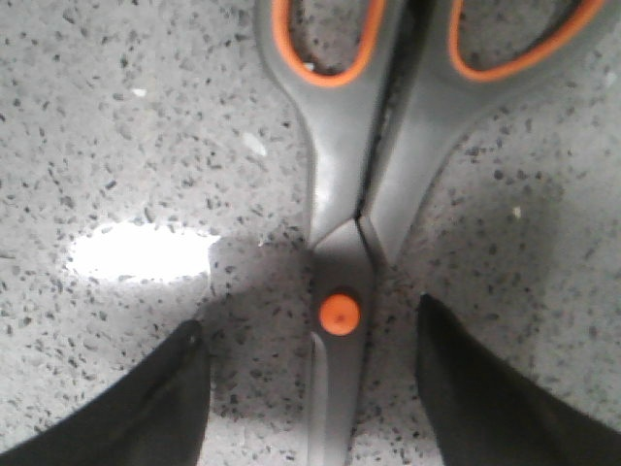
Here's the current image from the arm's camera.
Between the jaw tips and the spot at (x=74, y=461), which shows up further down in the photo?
the spot at (x=74, y=461)
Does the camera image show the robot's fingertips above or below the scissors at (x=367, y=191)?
below
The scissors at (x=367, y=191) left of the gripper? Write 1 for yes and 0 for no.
0
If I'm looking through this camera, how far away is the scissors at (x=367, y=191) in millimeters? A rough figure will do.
112
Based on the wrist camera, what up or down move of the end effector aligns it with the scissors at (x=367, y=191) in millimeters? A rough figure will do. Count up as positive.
+38
